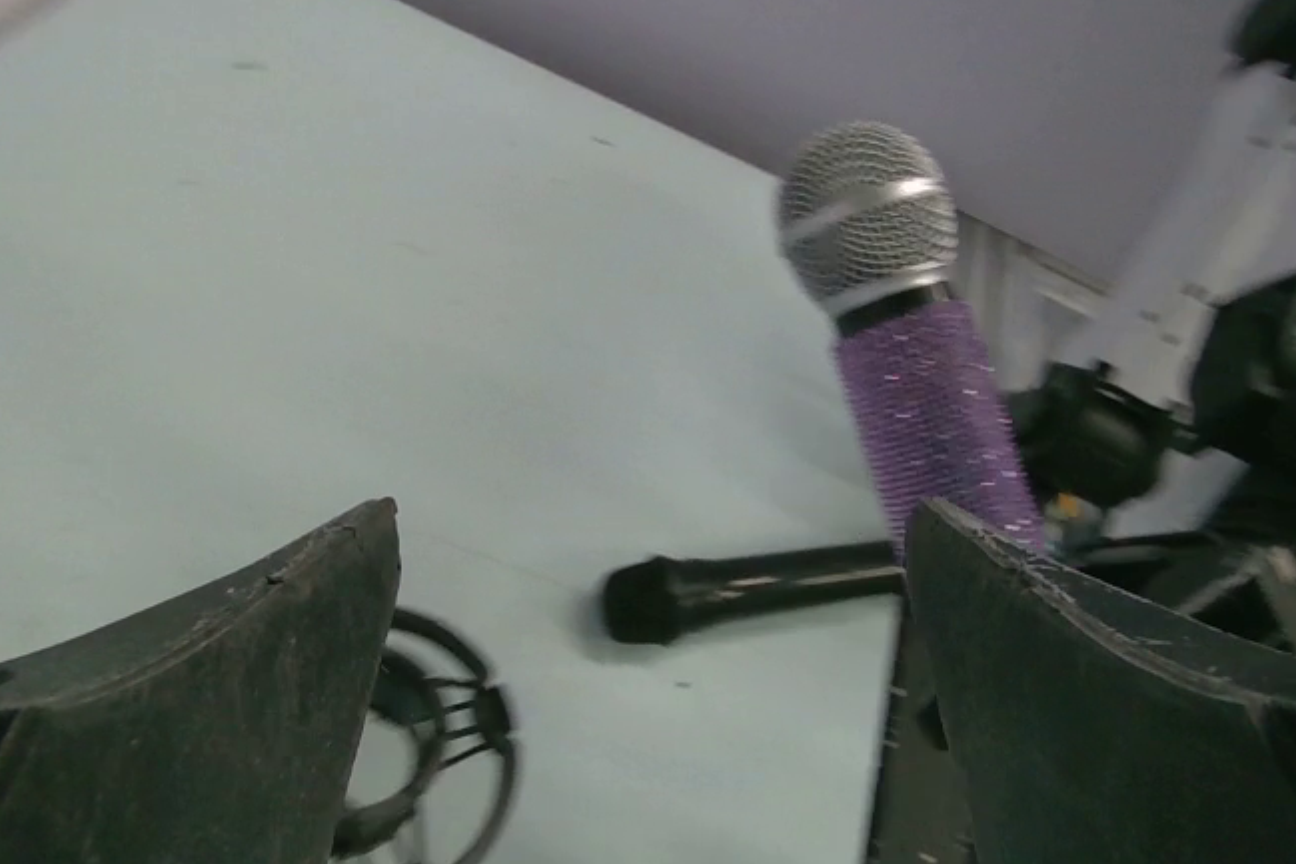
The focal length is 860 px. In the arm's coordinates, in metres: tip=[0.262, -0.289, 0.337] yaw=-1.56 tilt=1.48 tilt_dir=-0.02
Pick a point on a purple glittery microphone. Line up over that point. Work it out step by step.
Purple glittery microphone: at (867, 204)
Where the gripper would land: (467, 825)
Offset right in the picture ≈ 0.065 m
Offset up in the picture ≈ 0.111 m
Picture right, in the arm's axes = (cos(yaw), sin(yaw)) = (cos(-1.56), sin(-1.56)) = (0.011, -1.000)
Picture up, in the arm's axes = (-sin(yaw), cos(yaw)) = (1.000, 0.011)
Move = offset right * picture right + offset up * picture up = 0.065 * (0.011, -1.000) + 0.111 * (1.000, 0.011) = (0.112, -0.064) m
New position = tip + move = (0.262, -0.289) + (0.112, -0.064) = (0.374, -0.353) m
Distance to move = sqrt(0.112^2 + (-0.064)^2) = 0.129 m
Already lined up (within 0.02 m)? 0.129 >= 0.02, so no
